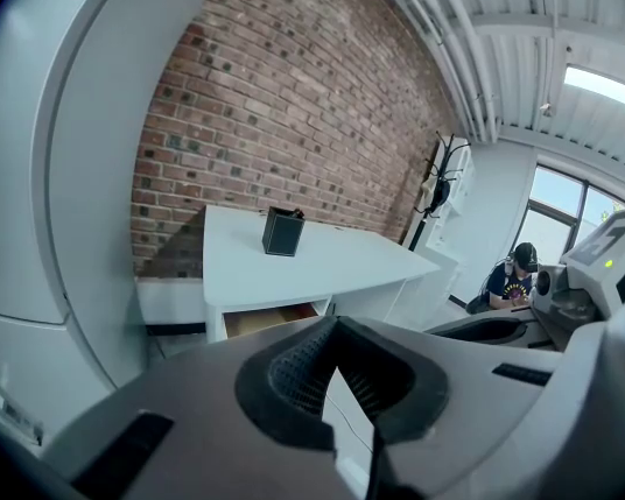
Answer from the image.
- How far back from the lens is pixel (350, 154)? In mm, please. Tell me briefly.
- Maybe 973 millimeters.
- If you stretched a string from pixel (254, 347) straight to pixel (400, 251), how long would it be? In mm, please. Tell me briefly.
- Close to 1139 millimeters.
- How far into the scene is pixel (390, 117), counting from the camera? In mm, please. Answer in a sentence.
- It's about 975 millimeters away.
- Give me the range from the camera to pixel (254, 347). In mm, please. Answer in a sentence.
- I'd say 76 millimeters.
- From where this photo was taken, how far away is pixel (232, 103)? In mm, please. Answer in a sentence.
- I'd say 558 millimeters.
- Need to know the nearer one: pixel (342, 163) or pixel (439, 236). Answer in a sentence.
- Pretty sure it's pixel (342, 163).
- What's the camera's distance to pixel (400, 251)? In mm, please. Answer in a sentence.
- I'd estimate 1049 millimeters.
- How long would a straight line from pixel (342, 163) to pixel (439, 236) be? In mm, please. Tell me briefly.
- About 1498 millimeters, straight-line.
